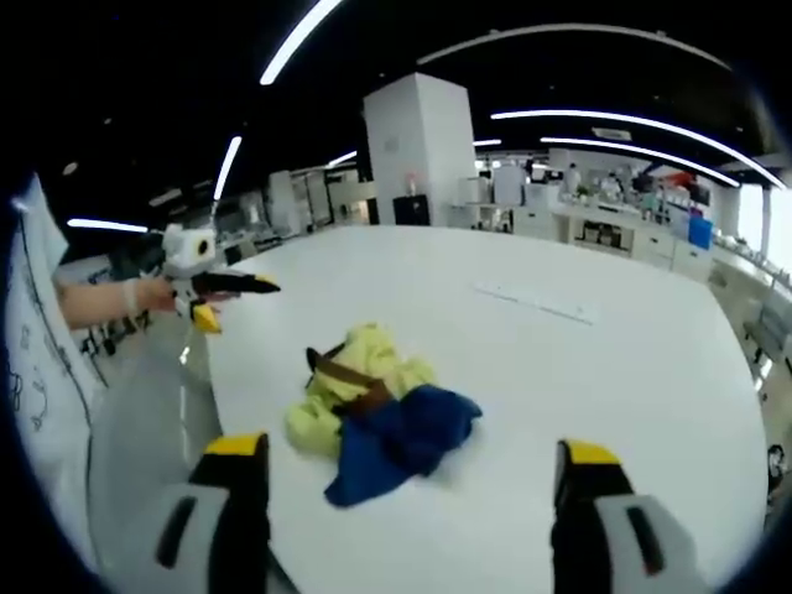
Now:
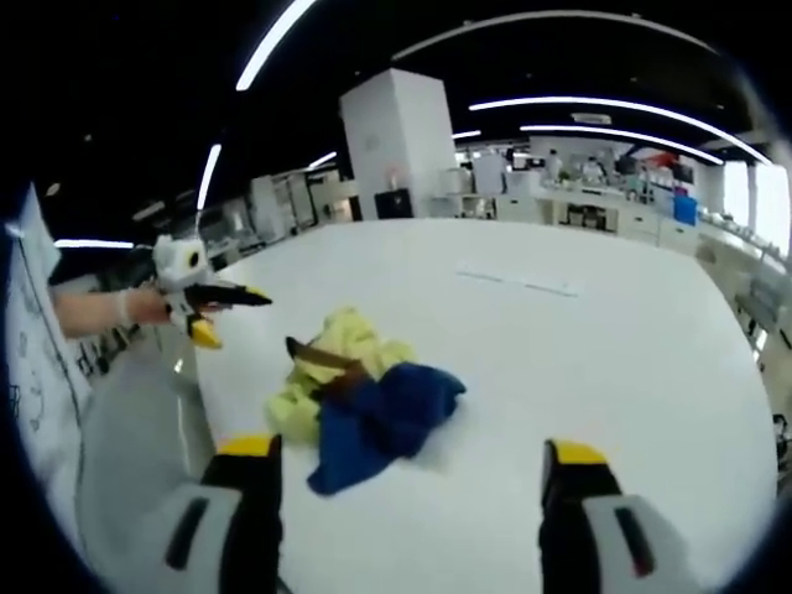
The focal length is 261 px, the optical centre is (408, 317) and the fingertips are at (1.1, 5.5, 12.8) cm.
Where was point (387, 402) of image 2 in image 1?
[406, 422]
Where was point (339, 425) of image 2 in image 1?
[358, 440]
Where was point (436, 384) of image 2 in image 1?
[456, 409]
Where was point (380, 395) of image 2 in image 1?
[400, 415]
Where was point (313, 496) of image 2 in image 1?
[329, 508]
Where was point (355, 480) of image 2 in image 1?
[372, 495]
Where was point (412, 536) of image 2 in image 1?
[424, 549]
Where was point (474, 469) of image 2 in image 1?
[486, 490]
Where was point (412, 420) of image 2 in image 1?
[430, 441]
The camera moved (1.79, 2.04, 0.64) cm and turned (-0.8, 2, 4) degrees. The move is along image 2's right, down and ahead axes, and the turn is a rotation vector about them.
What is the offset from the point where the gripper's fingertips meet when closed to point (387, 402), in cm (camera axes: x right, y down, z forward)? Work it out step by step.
In image 1: (406, 422)
Lens distortion: too large to triangulate
Estimated depth ≈ 23.5 cm
Right of the camera ≈ -2.0 cm
Down from the camera ≈ 8.0 cm
Offset = (right, down, depth) - fingertips = (-2.0, 8.0, 23.5) - (1.1, 5.5, 12.8) = (-3.1, 2.5, 10.7) cm
Would the fingertips close on that exact spot? no
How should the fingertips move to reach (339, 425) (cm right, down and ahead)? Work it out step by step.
In image 1: (358, 440)
Lens distortion: too large to triangulate
Estimated depth ≈ 22.5 cm
Right of the camera ≈ -6.5 cm
Down from the camera ≈ 10.2 cm
Offset = (right, down, depth) - fingertips = (-6.5, 10.2, 22.5) - (1.1, 5.5, 12.8) = (-7.6, 4.7, 9.7) cm
Would the fingertips close on that exact spot? no
